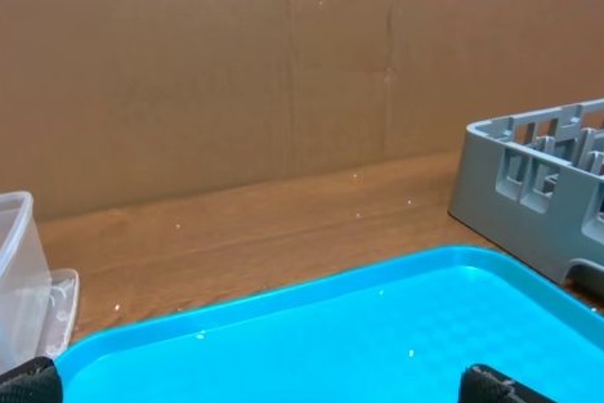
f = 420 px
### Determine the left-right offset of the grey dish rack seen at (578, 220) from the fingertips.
Right: 26.4cm

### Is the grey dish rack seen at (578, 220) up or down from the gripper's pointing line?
Down

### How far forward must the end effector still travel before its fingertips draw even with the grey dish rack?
24.3cm

